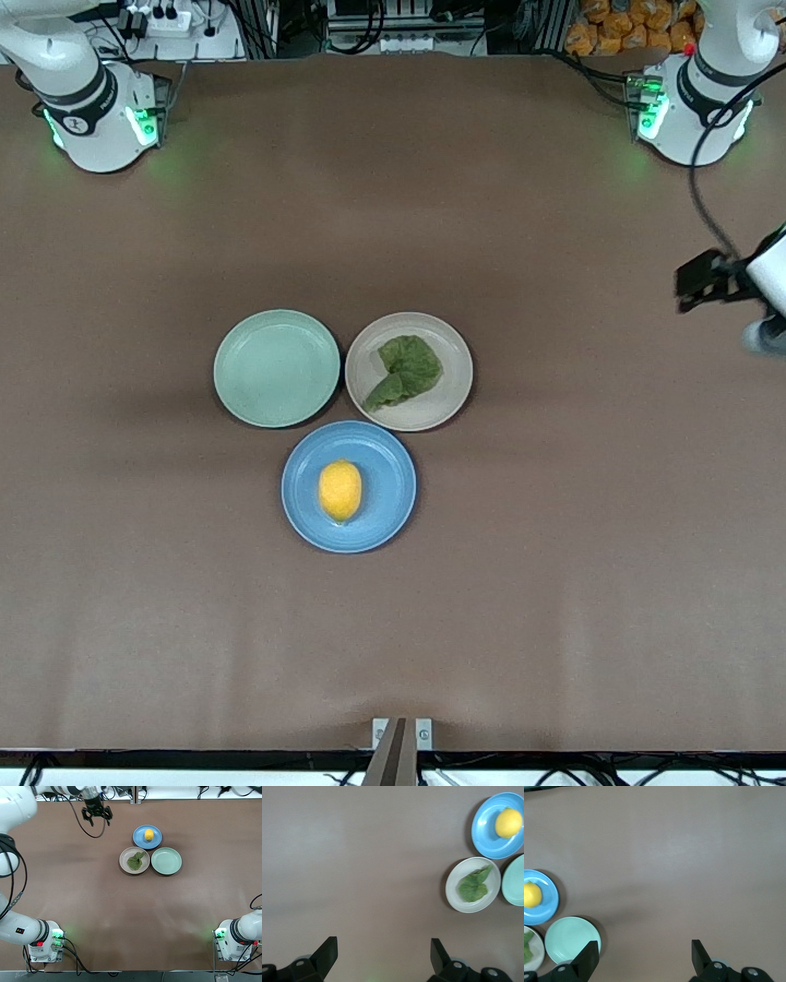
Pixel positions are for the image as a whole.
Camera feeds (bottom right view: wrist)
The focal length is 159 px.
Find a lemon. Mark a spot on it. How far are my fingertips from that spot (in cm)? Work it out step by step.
Where the fingertips would meet: at (645, 942), depth ~ 16.4 cm
Lemon: at (532, 894), depth ~ 51.9 cm
Forward = object depth - fingertip depth = 51.9 - 16.4 = 35.5 cm
Right of the fingertips ~ -40.0 cm
Down from the fingertips ~ -2.6 cm
Total distance = sqrt(forward**2 + right**2 + down**2) = sqrt(35.5**2 + (-40.0)**2 + (-2.6)**2) = 53.5 cm
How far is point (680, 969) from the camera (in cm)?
61.2
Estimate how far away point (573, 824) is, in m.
0.546
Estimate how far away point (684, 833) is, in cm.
55.5
